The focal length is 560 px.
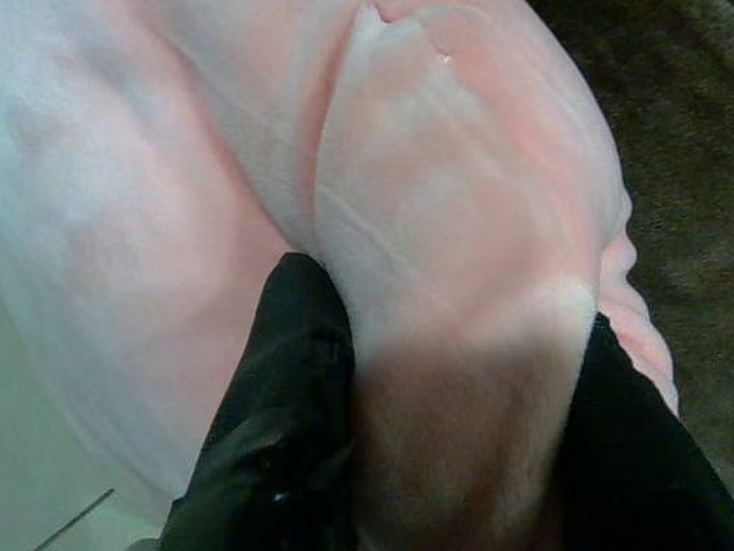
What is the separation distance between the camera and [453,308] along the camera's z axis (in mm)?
62

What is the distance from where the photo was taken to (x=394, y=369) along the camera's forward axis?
0.208 ft

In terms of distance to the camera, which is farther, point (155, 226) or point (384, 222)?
point (155, 226)

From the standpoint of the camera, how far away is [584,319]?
0.195 ft

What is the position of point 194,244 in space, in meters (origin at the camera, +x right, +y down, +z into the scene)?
(-0.034, -0.006, 0.110)

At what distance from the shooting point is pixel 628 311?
0.122 meters

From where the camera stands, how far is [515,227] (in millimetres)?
61

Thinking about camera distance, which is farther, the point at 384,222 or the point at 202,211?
the point at 202,211

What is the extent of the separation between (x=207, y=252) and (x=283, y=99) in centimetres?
4.1

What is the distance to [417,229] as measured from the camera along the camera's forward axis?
6.5 cm

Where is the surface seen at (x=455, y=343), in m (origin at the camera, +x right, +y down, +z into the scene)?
(0.010, 0.008, 0.061)

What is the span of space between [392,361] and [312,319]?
0.011 metres

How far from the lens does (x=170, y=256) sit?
0.112 m

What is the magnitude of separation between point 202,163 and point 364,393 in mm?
62

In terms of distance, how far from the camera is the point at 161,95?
107 mm

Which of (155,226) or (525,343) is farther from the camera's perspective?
(155,226)

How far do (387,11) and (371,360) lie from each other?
47mm

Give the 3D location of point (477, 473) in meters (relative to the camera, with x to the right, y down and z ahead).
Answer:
(0.012, 0.021, 0.059)

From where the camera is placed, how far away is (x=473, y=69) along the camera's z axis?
7.0cm

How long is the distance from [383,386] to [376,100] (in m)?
0.035
